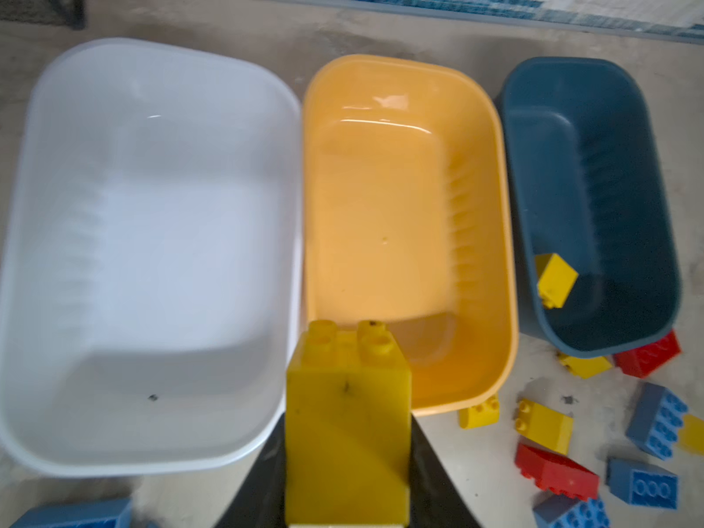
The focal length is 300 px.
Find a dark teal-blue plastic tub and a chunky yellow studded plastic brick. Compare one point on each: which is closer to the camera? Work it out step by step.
Dark teal-blue plastic tub: pixel (657, 214), depth ≈ 27.8 cm
Chunky yellow studded plastic brick: pixel (347, 412), depth ≈ 7.4 cm
Depths: 7.4 < 27.8
Closer to the camera: chunky yellow studded plastic brick
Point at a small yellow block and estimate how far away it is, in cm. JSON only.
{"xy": [556, 278], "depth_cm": 27.8}
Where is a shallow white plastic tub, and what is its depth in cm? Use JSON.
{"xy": [31, 229], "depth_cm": 17.3}
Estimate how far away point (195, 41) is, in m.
0.261
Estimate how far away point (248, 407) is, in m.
0.221
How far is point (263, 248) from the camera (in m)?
0.253
